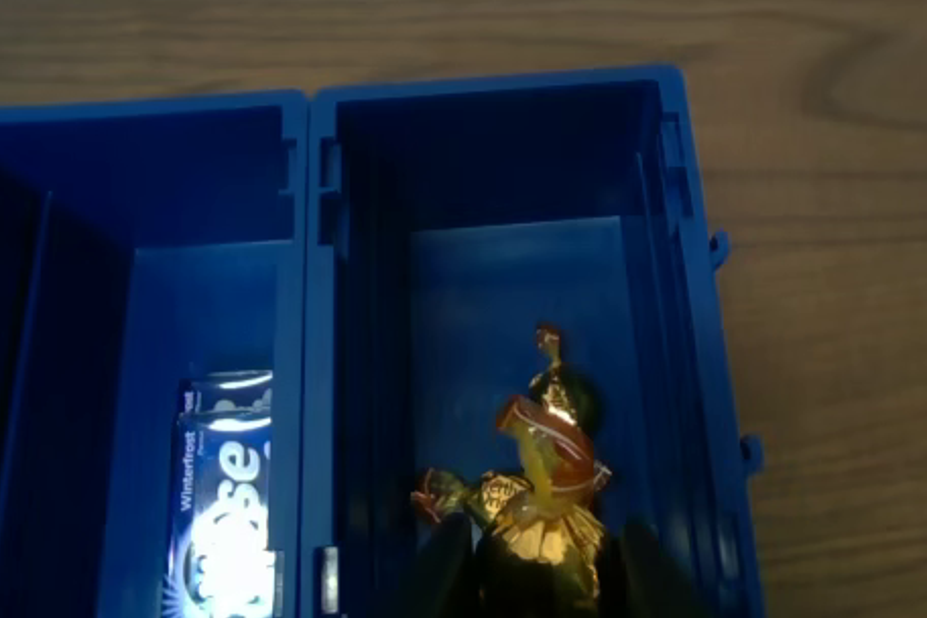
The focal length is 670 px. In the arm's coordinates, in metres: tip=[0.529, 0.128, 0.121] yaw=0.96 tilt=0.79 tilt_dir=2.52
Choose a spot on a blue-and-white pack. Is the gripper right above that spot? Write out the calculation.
Blue-and-white pack: at (220, 497)
Going straight down, the gripper lands at: (559, 515)
Gap right in the image ≈ -0.090 m
Gap up in the image ≈ 0.003 m
Image right, in the arm's axes = (cos(yaw), sin(yaw)) = (cos(0.96), sin(0.96)) = (0.574, 0.819)
Image up, in the arm's axes = (-sin(yaw), cos(yaw)) = (-0.819, 0.574)
Move = gap right · image right + gap up · image up = -0.090 · (0.574, 0.819) + 0.003 · (-0.819, 0.574) = (-0.054, -0.072) m
New position = tip + move = (0.529, 0.128) + (-0.054, -0.072) = (0.475, 0.056) m
Distance to move = √((-0.054)² + (-0.072)²) = 0.090 m
Lined up (within 0.02 m)? 0.090 ≥ 0.02, so no
